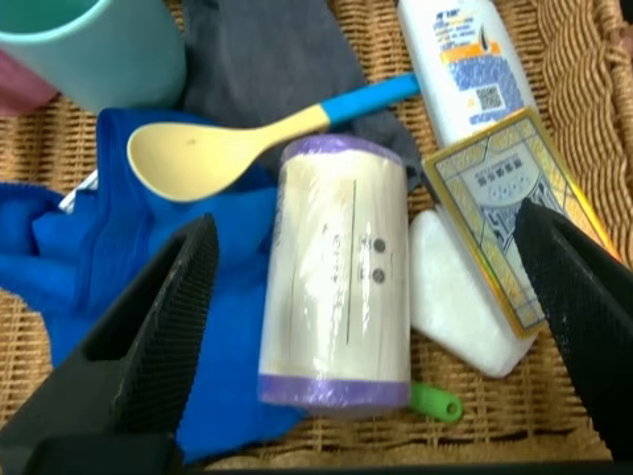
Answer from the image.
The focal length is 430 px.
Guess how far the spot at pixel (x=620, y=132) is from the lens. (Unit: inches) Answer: ~7.7 inches
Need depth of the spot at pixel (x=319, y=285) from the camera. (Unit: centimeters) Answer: ~17.6 centimeters
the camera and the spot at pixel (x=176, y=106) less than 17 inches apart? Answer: yes
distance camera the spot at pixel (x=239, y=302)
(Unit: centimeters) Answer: ~19.1 centimeters
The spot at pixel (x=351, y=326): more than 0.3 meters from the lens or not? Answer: no
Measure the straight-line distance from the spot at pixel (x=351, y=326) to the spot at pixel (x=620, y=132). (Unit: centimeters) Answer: ~15.8 centimeters
